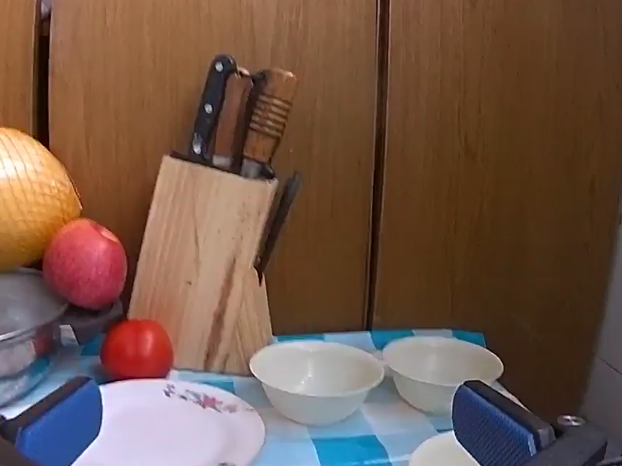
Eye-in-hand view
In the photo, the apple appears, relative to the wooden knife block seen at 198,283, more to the left.
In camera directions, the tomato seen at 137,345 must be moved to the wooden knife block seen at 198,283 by 5.1cm right, 5.6cm up and 4.2cm forward.
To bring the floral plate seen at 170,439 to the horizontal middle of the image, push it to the right.
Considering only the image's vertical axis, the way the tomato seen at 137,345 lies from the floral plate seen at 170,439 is up.
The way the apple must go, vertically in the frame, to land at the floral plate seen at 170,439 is down.
